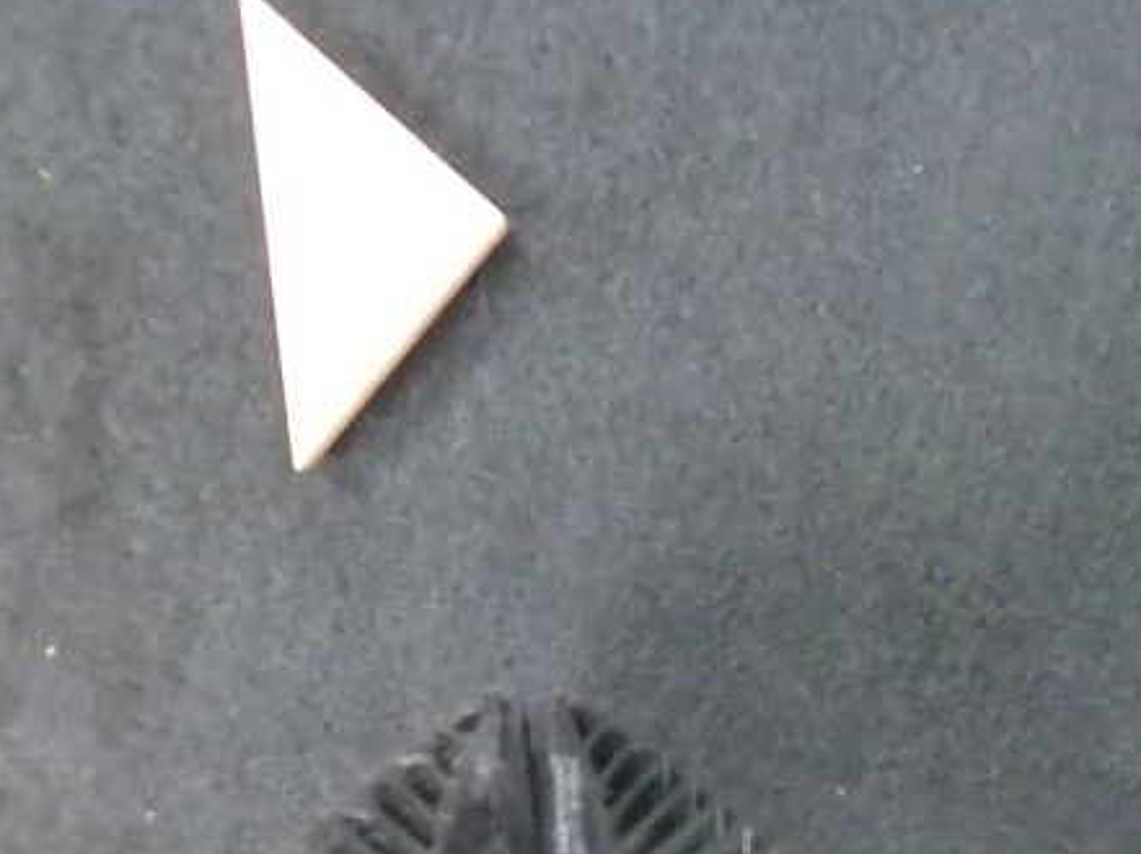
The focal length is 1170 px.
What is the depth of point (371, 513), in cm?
13.4
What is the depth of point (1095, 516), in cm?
13.6
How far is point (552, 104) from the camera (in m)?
0.127
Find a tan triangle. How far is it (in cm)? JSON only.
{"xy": [355, 210], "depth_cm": 12.1}
